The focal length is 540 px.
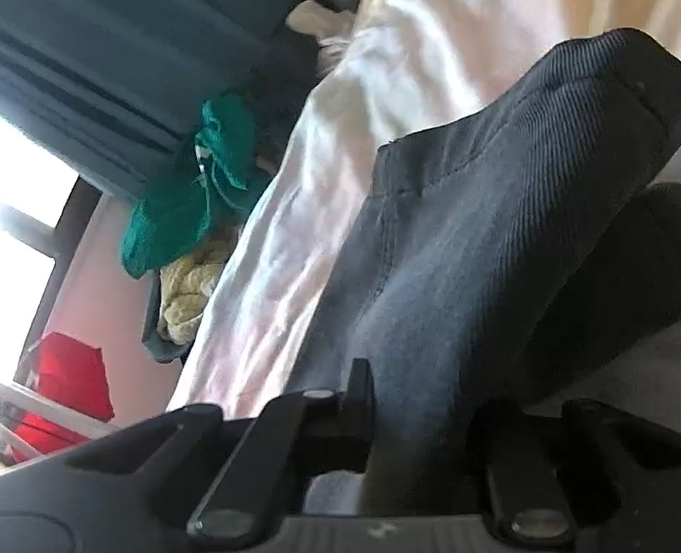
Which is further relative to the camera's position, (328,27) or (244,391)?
(328,27)

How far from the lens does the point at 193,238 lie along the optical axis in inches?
57.08

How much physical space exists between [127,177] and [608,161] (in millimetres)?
1677

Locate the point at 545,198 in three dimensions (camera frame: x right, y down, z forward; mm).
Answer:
(36, -13, 89)

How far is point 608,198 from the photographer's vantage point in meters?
0.09

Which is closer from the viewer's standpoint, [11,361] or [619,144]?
[619,144]

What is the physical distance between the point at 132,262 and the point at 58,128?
495mm

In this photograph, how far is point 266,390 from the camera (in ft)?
1.36

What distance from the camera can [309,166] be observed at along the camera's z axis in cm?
50.1

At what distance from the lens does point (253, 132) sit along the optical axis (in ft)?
4.05

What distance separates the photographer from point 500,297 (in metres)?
0.09

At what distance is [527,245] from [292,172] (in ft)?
1.51

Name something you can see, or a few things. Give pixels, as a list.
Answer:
- trousers (485,225)

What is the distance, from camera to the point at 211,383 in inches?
20.10

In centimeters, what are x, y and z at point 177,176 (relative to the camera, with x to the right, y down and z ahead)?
(-48.3, -29.0, 153.5)

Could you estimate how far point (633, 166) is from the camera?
87mm

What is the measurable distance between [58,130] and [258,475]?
1720 millimetres

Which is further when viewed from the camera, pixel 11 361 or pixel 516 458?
pixel 11 361
